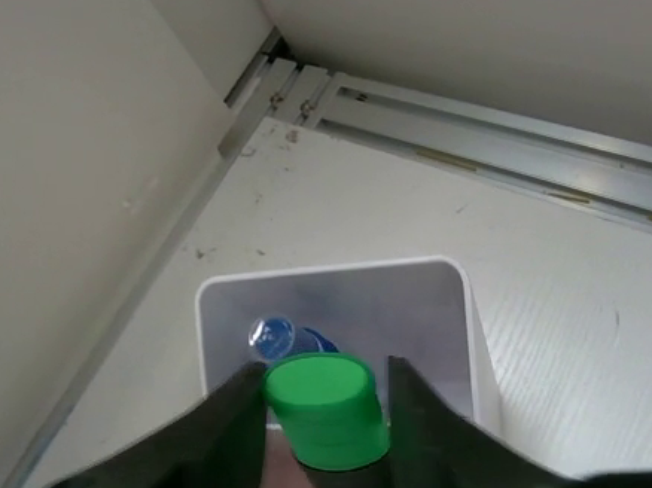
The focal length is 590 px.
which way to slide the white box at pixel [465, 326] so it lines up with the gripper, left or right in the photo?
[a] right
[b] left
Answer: [b]
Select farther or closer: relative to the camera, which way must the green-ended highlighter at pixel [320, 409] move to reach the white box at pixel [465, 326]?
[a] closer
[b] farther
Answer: [b]
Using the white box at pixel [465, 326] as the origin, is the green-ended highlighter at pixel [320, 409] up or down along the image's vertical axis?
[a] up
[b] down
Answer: [b]
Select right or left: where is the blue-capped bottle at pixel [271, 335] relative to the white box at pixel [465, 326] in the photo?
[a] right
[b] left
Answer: [b]
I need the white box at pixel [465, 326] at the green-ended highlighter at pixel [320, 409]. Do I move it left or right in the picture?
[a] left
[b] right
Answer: [a]
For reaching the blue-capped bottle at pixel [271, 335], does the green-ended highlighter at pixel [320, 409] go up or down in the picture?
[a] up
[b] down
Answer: [a]
